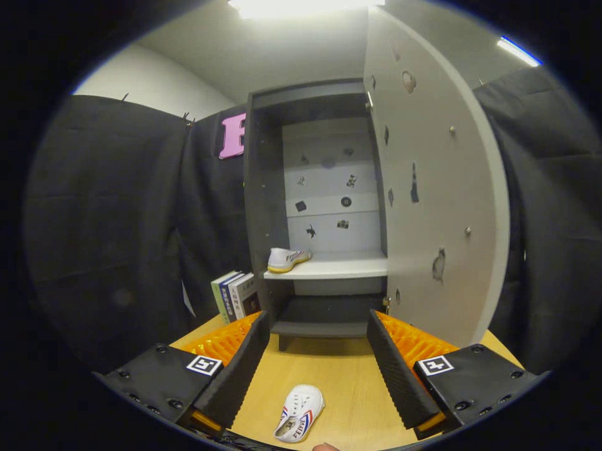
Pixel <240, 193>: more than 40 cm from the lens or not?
Yes.
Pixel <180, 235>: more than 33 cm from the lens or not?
Yes.
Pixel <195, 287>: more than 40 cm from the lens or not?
Yes.
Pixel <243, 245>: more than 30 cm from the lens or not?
Yes.
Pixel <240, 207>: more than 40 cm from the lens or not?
Yes.
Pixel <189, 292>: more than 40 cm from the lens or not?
Yes.
